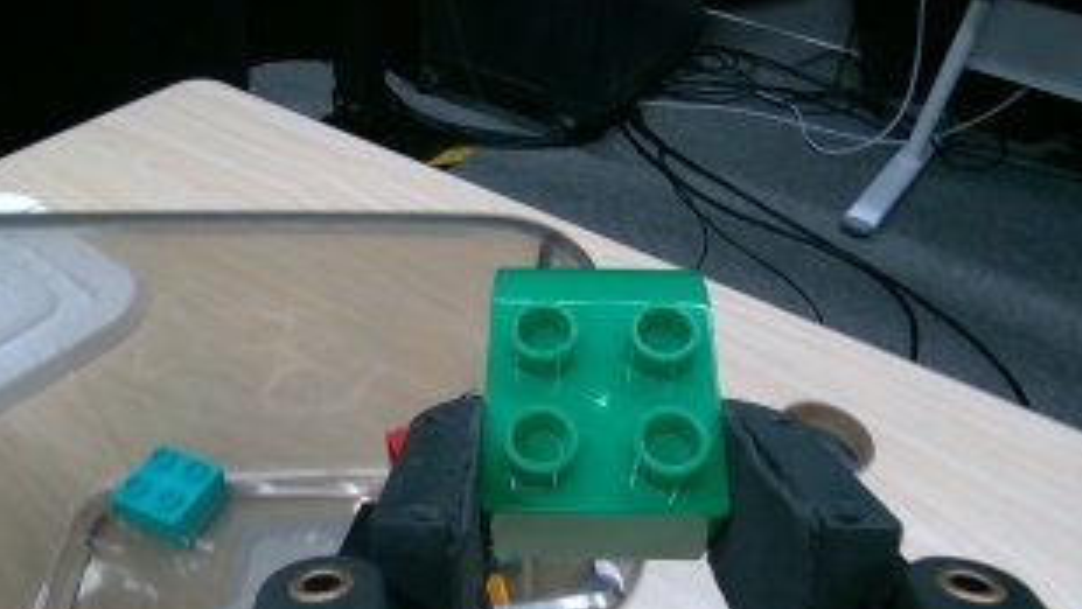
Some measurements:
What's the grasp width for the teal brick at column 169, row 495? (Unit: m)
0.038 m.
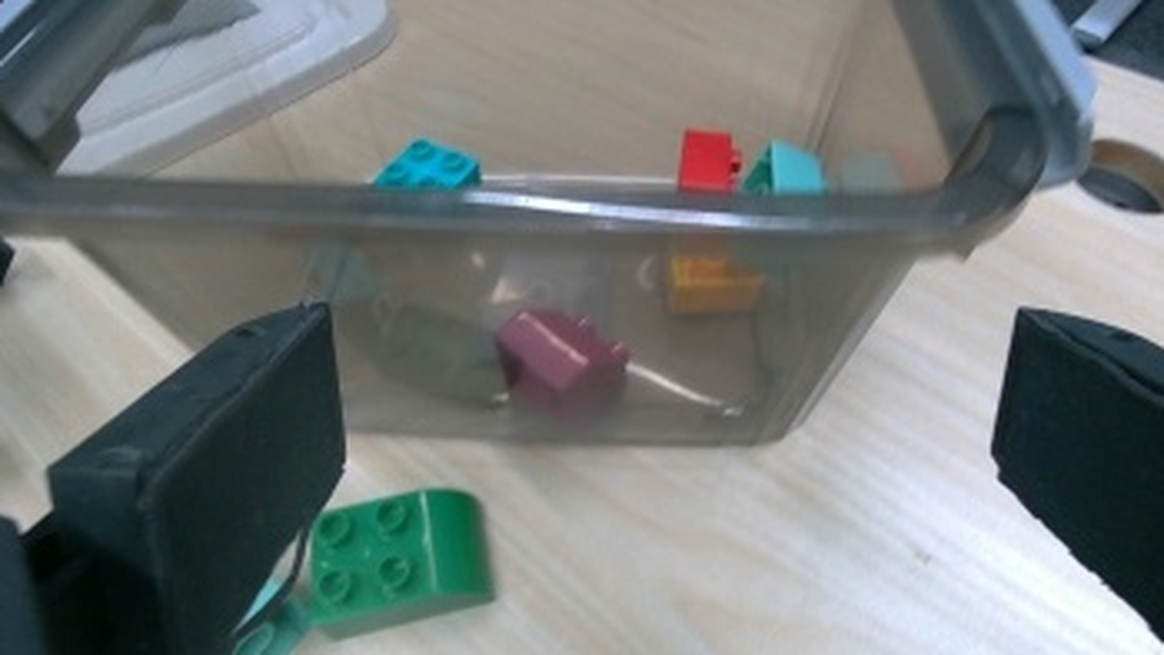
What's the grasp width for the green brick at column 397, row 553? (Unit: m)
0.034 m.
